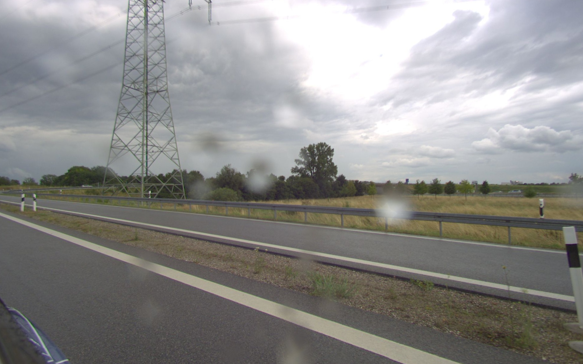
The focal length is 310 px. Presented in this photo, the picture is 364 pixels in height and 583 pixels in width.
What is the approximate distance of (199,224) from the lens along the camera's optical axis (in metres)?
12.8

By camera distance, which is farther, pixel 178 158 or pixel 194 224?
pixel 178 158

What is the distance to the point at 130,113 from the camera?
53.3m

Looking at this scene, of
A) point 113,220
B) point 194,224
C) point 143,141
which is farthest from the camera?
point 143,141

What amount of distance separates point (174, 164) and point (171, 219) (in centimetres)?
4633

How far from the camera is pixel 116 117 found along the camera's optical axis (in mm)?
54568

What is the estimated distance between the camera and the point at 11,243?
8067 millimetres

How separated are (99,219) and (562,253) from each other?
16925mm

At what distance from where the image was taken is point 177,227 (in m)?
11.6

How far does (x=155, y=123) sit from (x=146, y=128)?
2.43 meters

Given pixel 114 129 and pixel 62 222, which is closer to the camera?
pixel 62 222

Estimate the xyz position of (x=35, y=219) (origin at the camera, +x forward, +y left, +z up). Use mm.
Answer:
(14763, 12347, -1775)

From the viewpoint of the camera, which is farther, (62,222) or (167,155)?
(167,155)

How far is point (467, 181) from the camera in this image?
76232 mm

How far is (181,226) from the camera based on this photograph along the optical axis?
12.1 m

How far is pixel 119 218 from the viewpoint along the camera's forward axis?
15791 millimetres

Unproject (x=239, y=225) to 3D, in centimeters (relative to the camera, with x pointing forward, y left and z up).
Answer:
(1321, 222, -179)

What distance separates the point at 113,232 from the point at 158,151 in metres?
47.2

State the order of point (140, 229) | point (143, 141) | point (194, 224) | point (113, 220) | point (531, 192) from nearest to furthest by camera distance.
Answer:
point (140, 229) < point (194, 224) < point (113, 220) < point (143, 141) < point (531, 192)

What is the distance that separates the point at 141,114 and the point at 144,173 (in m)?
9.87

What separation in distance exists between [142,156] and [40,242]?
46.6 meters

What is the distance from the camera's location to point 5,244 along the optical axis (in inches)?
313

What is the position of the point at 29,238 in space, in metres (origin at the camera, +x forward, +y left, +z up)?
(8.82, 7.54, -1.59)
